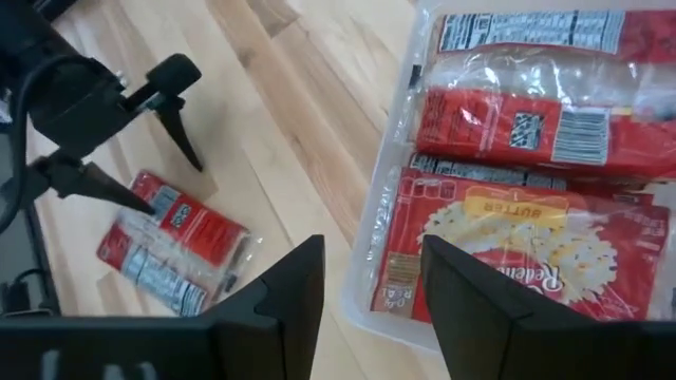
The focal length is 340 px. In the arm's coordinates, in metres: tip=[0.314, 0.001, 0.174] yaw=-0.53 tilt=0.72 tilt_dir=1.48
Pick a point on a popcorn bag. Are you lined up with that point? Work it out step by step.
Popcorn bag: at (180, 249)
Spot straight below the gripper: (431, 274)
Gap right in the picture ≈ -0.236 m
Gap up in the picture ≈ 0.025 m
Picture right, in the arm's axes = (cos(yaw), sin(yaw)) = (cos(-0.53), sin(-0.53)) = (0.863, -0.506)
Picture up, in the arm's axes = (-sin(yaw), cos(yaw)) = (0.506, 0.863)
Move = gap right * picture right + gap up * picture up = -0.236 * (0.863, -0.506) + 0.025 * (0.506, 0.863) = (-0.191, 0.141) m
Goal = tip + move = (0.314, 0.001) + (-0.191, 0.141) = (0.123, 0.142) m
Length of the move = sqrt((-0.191)^2 + 0.141^2) = 0.237 m
Lined up (within 0.02 m)? 0.237 >= 0.02, so no
